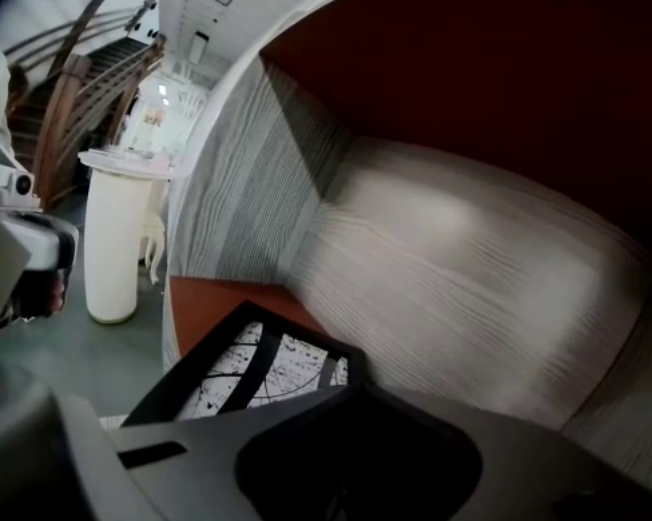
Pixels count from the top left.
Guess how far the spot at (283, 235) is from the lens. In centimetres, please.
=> It's roughly 23 centimetres from the lens.
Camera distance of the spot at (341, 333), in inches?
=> Approximately 7 inches.
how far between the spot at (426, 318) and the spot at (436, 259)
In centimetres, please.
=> They're about 4 centimetres apart.
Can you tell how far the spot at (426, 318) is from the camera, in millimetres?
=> It's about 132 millimetres away.
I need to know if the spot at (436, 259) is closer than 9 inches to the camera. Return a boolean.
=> true
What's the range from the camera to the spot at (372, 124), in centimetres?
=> Roughly 17 centimetres.
